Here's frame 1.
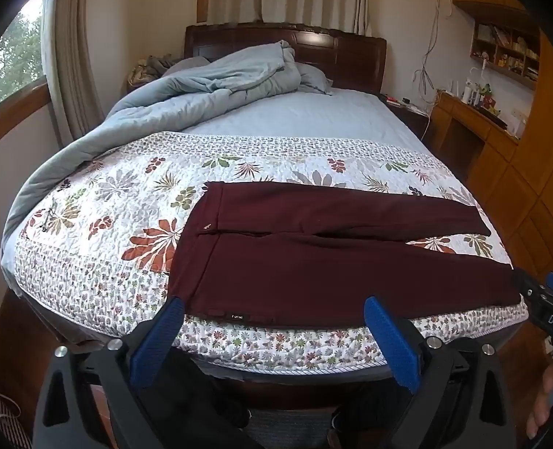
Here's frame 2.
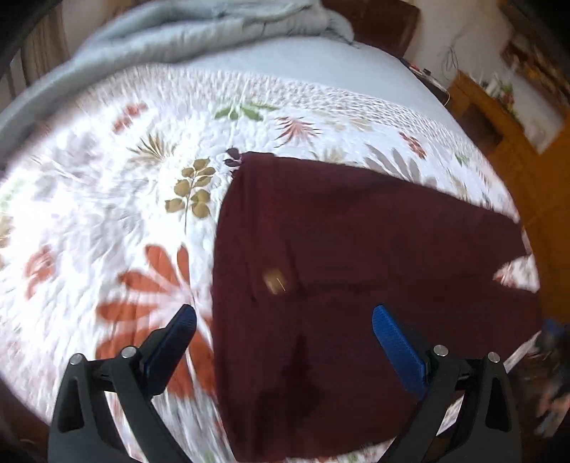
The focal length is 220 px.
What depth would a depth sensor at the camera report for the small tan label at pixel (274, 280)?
Approx. 0.185 m.
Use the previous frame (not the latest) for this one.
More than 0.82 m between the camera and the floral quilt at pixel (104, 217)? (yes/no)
No.
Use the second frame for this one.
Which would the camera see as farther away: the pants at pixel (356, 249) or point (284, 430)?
The pants at pixel (356, 249).
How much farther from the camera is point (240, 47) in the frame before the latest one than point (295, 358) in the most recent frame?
1.234 m.
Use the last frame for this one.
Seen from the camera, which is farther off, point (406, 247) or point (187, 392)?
Point (406, 247).
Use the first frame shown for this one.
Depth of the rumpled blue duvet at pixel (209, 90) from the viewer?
Approx. 0.939 m.
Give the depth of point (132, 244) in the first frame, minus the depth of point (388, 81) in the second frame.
-0.218 m.
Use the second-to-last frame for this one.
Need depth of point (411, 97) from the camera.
Approx. 1.604 m.
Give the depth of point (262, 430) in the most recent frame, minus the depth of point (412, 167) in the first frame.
-0.542 m.
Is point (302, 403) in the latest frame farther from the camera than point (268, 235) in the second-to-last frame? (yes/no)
No.
